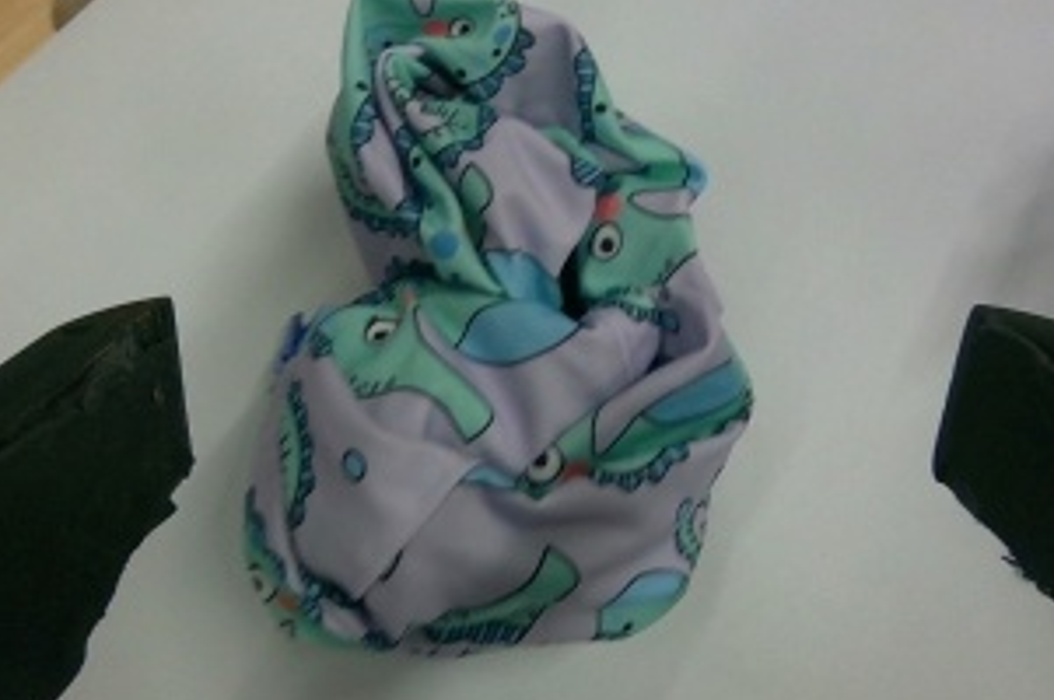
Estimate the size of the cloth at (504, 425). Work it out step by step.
Actual span ≈ 14.9 cm
Endpoints: (456, 651), (585, 45)
Apparent span = √((585 − 456)² + (651 − 45)²) = 620 px
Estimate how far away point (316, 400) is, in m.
0.16
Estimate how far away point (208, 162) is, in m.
0.28
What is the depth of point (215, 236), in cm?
26.4
